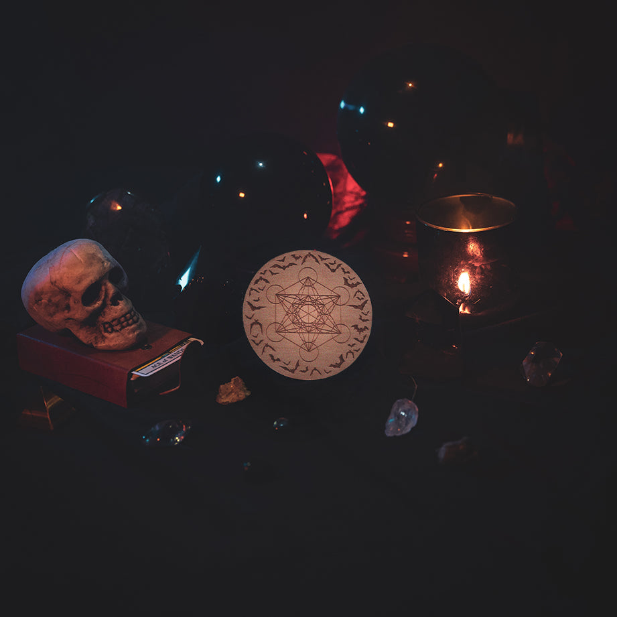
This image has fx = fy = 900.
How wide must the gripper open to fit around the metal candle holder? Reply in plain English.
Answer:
Probably around 81 mm.
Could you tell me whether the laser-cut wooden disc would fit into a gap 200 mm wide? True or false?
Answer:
True.
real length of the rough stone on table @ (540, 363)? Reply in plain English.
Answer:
I'd put the rough stone on table @ (540, 363) at 35 mm.
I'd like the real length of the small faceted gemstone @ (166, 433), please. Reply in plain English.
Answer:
Approximately 36 mm.
